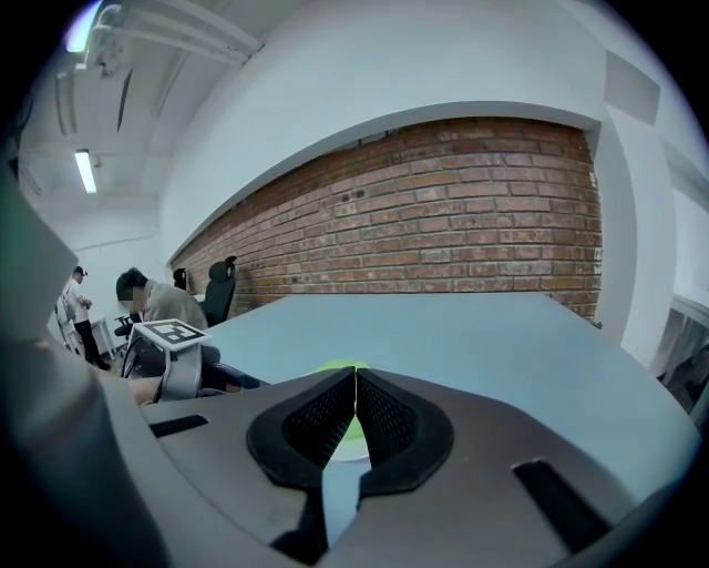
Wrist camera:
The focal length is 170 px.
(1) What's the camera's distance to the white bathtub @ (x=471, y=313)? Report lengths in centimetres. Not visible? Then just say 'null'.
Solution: null
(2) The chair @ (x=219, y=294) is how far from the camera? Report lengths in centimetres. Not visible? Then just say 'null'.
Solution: 89.3 cm
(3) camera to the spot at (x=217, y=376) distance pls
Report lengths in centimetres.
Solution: 12.5 cm
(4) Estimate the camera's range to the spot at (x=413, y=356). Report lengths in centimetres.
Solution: 28.5 cm
